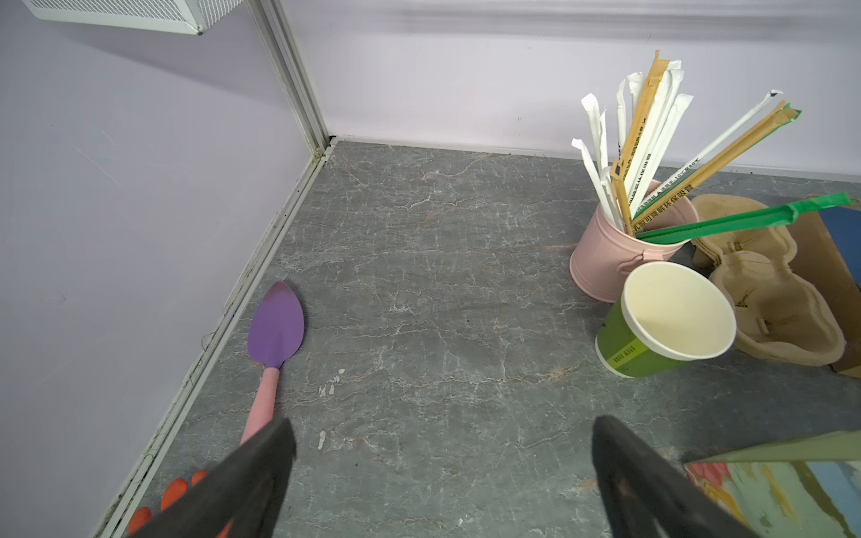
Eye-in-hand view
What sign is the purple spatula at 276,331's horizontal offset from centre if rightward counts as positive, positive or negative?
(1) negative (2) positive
(1)

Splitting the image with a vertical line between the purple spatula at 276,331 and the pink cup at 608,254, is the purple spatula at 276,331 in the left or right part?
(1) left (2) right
(1)

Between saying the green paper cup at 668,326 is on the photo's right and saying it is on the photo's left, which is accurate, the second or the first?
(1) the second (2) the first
(2)

